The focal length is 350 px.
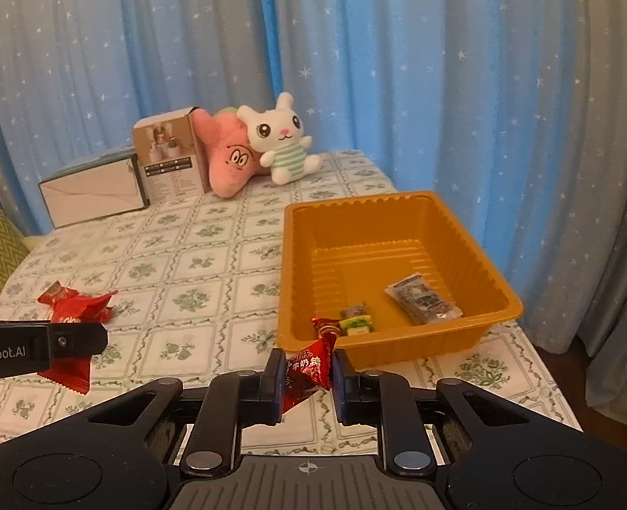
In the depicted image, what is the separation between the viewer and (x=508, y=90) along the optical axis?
2.543 feet

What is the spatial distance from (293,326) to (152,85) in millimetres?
972

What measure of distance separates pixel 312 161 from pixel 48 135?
1063 millimetres

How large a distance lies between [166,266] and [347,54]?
65.9 centimetres

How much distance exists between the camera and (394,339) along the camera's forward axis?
0.869 feet

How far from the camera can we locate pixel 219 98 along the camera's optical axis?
886 mm

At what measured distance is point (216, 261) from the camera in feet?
1.655

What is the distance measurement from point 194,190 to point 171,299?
0.362 meters

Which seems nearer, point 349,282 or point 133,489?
point 133,489

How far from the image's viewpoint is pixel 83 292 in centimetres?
47.3

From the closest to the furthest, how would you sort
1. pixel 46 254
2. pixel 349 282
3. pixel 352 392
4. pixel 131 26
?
pixel 352 392 < pixel 349 282 < pixel 46 254 < pixel 131 26

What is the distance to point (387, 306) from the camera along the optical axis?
390mm

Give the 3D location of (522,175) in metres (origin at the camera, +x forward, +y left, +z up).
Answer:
(0.918, -0.624, 0.245)

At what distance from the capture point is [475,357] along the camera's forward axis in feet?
1.018

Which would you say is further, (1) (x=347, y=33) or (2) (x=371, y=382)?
(1) (x=347, y=33)

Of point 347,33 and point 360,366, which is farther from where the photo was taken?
point 347,33

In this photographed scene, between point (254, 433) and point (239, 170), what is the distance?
0.552 metres

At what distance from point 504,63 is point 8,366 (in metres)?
1.037

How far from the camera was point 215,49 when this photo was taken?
806 mm

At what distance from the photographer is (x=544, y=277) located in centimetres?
105.1

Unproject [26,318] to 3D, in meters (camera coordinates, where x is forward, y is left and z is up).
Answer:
(0.429, 0.460, -0.094)

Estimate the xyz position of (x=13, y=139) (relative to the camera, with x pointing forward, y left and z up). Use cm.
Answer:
(101.1, 121.6, 49.5)

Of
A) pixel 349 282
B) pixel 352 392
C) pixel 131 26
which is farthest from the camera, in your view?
pixel 131 26
